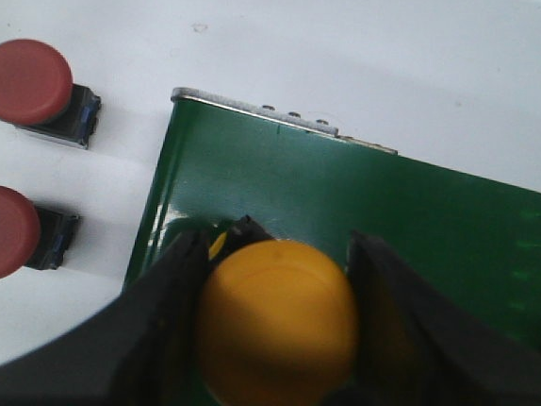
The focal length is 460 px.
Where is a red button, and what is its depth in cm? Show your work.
Location: (8, 230)
Edges: (8, 189), (8, 274)
Size in the image = 274 - 189 = 85 px
Actual size ≈ 3.4 cm
Depth = focal length × actual size / size in the image = 460 × 3.4 / 85 = 18.4 cm
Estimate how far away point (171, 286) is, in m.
0.090
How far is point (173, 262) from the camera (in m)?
0.102
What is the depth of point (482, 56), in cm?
32.9
